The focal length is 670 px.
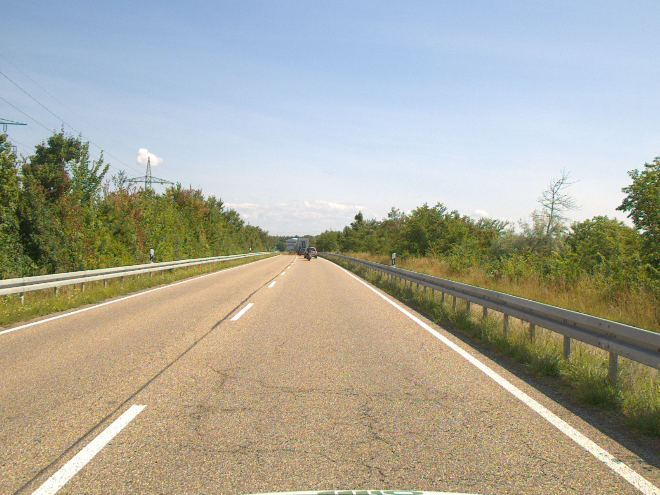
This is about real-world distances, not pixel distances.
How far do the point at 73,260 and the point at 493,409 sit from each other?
23.1 meters

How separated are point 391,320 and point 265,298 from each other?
22.0 feet

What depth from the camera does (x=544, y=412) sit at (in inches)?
241

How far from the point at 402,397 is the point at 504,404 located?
40.3 inches

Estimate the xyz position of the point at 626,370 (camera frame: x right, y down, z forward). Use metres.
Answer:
(3.44, 1.37, 7.73)

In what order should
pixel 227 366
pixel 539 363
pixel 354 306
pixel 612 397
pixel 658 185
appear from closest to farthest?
pixel 612 397
pixel 539 363
pixel 227 366
pixel 354 306
pixel 658 185

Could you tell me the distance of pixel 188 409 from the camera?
6.33 meters

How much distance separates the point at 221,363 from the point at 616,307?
939 centimetres

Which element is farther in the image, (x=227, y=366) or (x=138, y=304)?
(x=138, y=304)

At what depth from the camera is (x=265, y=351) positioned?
9.77m

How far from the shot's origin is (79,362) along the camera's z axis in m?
8.81

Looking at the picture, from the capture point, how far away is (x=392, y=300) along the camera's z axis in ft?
62.4

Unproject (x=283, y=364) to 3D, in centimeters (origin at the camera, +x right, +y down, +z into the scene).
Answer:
(-61, 145, 867)

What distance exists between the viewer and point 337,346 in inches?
405

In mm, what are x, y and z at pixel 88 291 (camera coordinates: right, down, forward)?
(-6694, 1145, 18495)

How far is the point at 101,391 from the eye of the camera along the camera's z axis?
7109 millimetres

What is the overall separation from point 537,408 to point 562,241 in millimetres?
31375

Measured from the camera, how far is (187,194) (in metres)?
58.2

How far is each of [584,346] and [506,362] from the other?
3.72ft

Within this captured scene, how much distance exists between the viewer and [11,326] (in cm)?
1247

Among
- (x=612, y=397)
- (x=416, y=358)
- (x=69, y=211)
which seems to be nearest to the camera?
(x=612, y=397)

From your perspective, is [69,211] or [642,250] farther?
[69,211]

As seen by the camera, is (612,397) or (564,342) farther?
(564,342)
